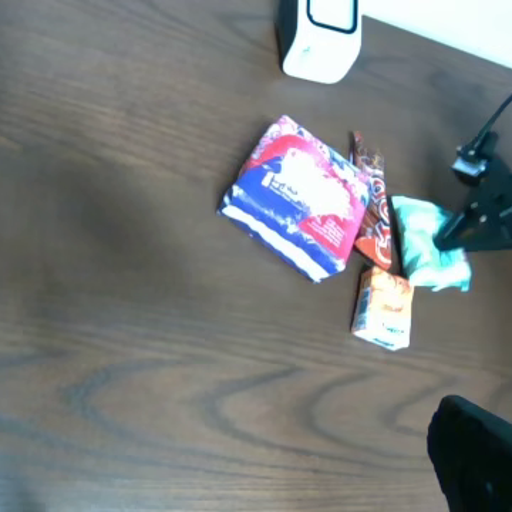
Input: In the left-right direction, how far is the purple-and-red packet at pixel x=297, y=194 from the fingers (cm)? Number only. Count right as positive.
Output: 9.1
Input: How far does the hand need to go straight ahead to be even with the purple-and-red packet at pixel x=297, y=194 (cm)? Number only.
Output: 37.4
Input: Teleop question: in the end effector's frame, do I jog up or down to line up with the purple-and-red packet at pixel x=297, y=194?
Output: down
